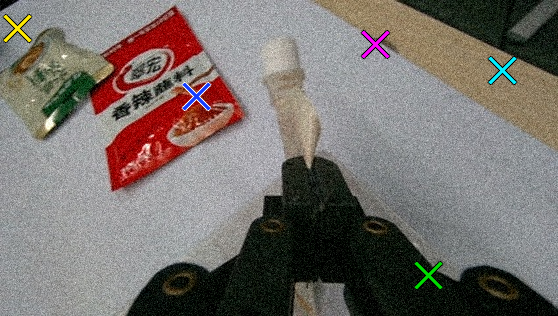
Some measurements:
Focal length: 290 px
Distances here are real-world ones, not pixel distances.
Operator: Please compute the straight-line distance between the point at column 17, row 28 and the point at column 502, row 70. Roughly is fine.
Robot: 72 cm
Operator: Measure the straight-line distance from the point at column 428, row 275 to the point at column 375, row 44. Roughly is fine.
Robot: 32 cm
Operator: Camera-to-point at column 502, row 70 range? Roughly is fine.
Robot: 30 cm
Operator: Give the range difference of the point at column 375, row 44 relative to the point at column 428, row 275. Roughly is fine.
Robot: 27 cm
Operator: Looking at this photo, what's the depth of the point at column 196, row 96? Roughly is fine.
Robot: 32 cm
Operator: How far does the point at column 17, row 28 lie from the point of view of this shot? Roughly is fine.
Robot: 49 cm
